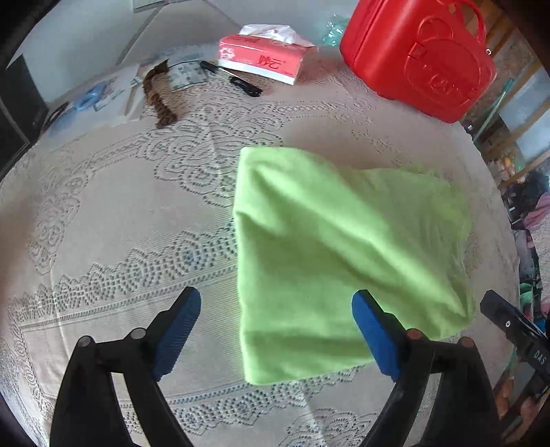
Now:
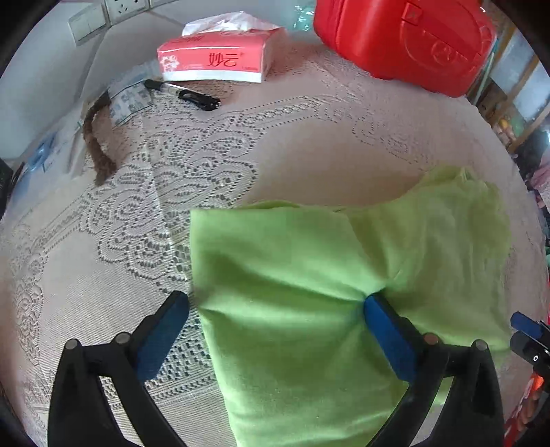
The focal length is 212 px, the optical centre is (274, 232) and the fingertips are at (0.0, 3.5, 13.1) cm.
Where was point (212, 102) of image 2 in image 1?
[257, 91]
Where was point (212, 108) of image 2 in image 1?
[256, 95]
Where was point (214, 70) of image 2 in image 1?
[260, 68]
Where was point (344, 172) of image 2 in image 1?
[340, 155]
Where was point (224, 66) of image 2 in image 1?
[269, 67]
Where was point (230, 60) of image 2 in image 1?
[275, 64]
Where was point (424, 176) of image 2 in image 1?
[398, 167]
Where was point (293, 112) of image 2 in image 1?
[312, 110]
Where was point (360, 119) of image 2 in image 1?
[359, 124]
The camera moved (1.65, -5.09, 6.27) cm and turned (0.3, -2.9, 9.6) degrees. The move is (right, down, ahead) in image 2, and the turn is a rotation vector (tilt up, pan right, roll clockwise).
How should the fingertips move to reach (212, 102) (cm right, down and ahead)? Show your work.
In image 1: (257, 91)
Lens distortion: large, but it has little effect on this depth
With the camera's turn undone = (257, 91) rotated by (-0.3, 2.9, -9.6) degrees = (245, 97)
Parallax in x = 245 - 212 = 33 px
Pixels from centre = 245 - 274 = -29 px
Depth = (focal length * move right - pixels from centre * move ahead) / parallax = (212 * 1.65 - (-29) * 6.27) / 33 = (349.8 - (-181.83)) / 33 = 531.63 / 33 = 16.1 cm
Right of the camera ~ -5.7 cm
Down from the camera ~ -11.9 cm
Offset = (right, down, depth) - fingertips = (-5.7, -11.9, 16.1) - (0.0, 3.5, 13.1) = (-5.7, -15.4, 3.0) cm
Between the fingers? no
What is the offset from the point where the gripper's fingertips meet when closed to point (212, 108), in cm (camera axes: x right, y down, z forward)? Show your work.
In image 1: (256, 95)
Lens distortion: large, but it has little effect on this depth
With the camera's turn undone = (256, 95) rotated by (-0.3, 2.9, -9.6) degrees = (244, 101)
Parallax in x = 244 - 212 = 32 px
Pixels from centre = 244 - 274 = -30 px
Depth = (focal length * move right - pixels from centre * move ahead) / parallax = (212 * 1.65 - (-30) * 6.27) / 32 = (349.8 - (-188.1)) / 32 = 537.9 / 32 = 16.8 cm
Right of the camera ~ -5.7 cm
Down from the camera ~ -11.6 cm
Offset = (right, down, depth) - fingertips = (-5.7, -11.6, 16.8) - (0.0, 3.5, 13.1) = (-5.7, -15.1, 3.7) cm
Between the fingers? no
